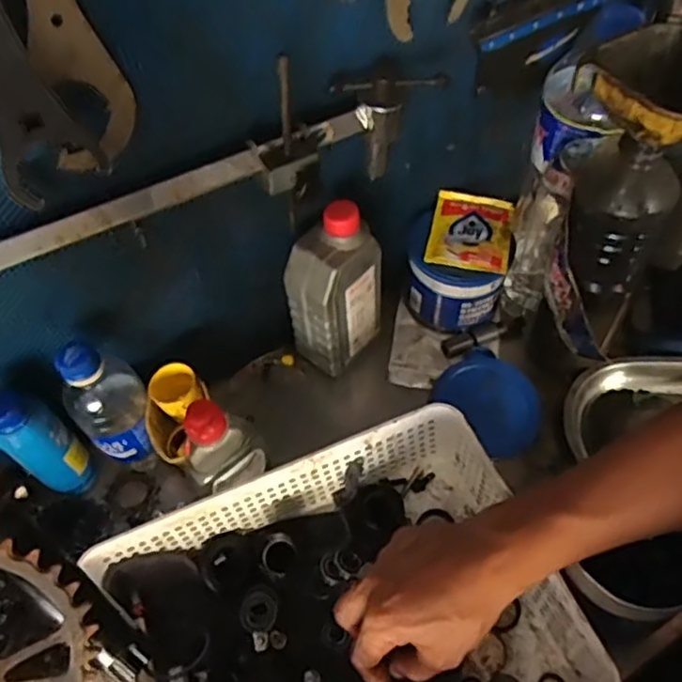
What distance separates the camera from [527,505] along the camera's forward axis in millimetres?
421

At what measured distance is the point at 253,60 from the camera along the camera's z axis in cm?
45.5

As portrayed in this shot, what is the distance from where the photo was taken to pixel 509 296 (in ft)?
2.298

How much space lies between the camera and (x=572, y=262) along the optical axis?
1.710ft

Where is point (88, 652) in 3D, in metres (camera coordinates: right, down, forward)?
(-0.120, 0.149, 0.303)

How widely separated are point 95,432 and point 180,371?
0.086m

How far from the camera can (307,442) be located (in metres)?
0.689

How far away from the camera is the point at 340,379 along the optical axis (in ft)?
2.193

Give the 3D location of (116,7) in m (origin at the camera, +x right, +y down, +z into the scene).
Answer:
(-0.149, -0.221, 0.422)

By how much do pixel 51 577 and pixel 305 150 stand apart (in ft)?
1.101

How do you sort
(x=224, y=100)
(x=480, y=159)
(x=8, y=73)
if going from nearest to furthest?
(x=8, y=73)
(x=224, y=100)
(x=480, y=159)

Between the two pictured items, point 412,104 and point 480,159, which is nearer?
point 412,104

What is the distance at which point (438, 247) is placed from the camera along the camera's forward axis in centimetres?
62.7

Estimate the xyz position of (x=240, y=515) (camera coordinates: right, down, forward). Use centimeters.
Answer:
(-8.5, 14.7, 53.4)

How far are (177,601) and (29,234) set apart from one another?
0.311m

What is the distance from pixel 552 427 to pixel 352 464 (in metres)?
0.212

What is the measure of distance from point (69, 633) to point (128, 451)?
0.274 metres

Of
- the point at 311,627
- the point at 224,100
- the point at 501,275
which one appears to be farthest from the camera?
the point at 501,275

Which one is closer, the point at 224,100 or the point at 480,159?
the point at 224,100

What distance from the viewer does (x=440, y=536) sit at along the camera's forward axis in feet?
1.442

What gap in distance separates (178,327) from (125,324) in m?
0.054

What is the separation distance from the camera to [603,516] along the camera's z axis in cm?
39.4

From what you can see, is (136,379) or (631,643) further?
(136,379)
